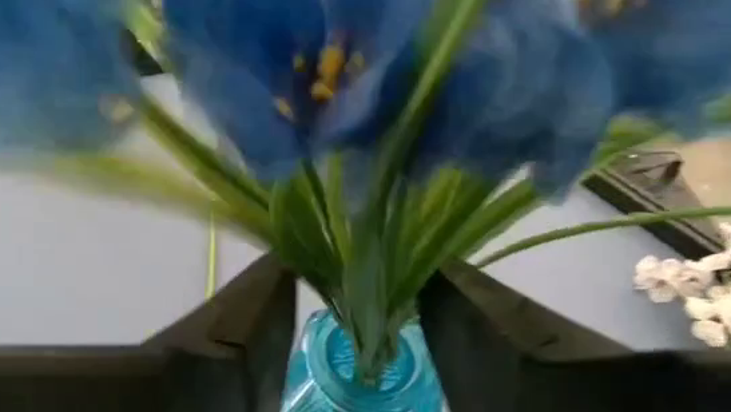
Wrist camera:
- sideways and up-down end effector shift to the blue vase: left by 0.3 in, down by 2.6 in
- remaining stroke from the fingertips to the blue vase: 0.7 in
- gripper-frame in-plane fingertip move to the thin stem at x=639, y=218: right by 10.8 in, down by 4.2 in
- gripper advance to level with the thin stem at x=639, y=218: 10.0 in
